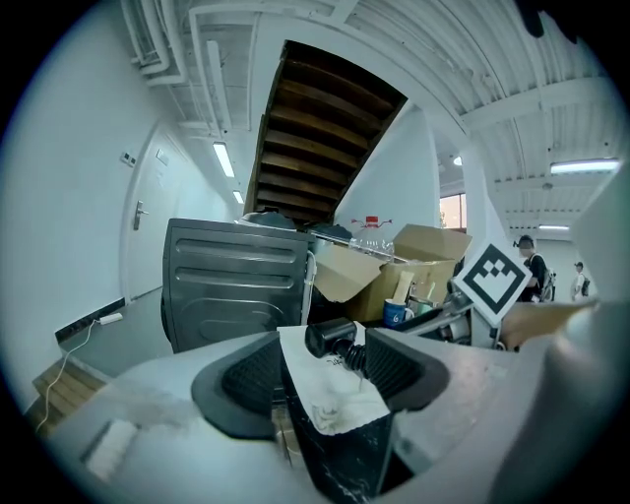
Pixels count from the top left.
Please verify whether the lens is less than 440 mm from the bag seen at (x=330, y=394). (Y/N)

Y

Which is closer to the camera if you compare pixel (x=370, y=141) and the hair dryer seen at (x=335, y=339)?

The hair dryer seen at (x=335, y=339).

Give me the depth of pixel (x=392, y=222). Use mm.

Around 1354 mm.

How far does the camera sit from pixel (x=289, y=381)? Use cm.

Approximately 20.6 cm.

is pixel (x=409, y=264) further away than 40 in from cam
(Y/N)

N

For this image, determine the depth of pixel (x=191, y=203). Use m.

Approximately 2.164 m.

